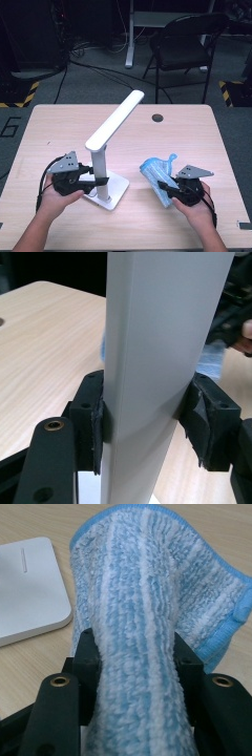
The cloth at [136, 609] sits 8.2 cm from the camera.
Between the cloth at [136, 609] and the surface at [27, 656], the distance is 15.8 cm.
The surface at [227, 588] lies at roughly 12.0 cm from the camera.
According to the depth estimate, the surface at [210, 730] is 6.3 cm from the camera.
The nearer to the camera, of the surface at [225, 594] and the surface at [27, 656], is the surface at [225, 594].
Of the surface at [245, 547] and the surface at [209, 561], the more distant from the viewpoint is the surface at [245, 547].
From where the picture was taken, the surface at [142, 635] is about 7.7 cm away.
